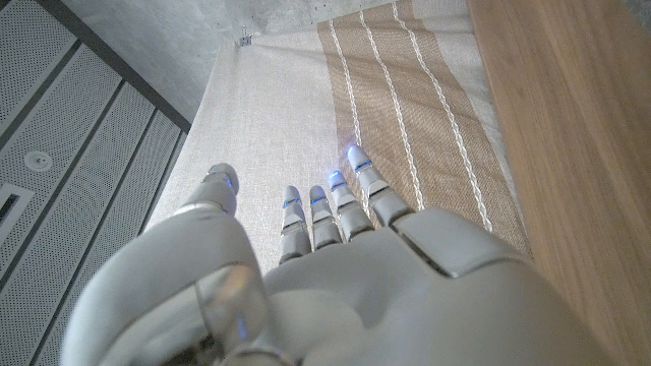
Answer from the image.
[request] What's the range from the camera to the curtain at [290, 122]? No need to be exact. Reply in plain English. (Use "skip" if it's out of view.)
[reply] I'd say 64 cm.
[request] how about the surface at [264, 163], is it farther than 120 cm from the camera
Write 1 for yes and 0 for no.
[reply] 0
